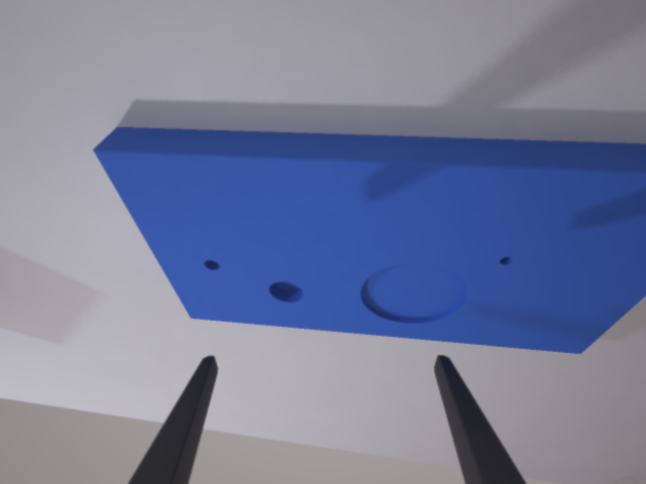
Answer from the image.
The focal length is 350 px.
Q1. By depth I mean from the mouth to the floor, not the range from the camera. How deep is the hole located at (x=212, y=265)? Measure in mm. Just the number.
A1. 4

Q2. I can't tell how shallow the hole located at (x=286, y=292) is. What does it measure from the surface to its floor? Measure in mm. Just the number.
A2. 7

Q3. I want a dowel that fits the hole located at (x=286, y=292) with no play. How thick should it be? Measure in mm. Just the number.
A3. 17

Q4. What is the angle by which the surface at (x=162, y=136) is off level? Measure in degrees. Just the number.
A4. 90

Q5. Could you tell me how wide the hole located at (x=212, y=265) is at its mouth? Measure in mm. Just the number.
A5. 7

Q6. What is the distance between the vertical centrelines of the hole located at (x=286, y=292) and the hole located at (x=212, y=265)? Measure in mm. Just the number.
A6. 37

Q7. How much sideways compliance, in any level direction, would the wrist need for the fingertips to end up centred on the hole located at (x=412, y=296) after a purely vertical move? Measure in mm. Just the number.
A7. 42

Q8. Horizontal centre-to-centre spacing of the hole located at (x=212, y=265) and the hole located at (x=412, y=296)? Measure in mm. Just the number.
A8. 93

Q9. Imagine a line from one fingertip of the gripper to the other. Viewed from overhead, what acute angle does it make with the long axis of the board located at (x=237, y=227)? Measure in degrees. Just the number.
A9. 1

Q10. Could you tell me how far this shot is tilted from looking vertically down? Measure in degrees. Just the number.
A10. 47

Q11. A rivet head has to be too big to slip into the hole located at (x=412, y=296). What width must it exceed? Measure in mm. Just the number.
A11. 47

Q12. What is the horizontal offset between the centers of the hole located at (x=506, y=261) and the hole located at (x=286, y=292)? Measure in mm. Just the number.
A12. 96

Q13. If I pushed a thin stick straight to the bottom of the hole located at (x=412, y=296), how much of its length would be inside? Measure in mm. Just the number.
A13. 3

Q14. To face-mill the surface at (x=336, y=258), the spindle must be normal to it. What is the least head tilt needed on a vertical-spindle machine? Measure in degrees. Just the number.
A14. 0

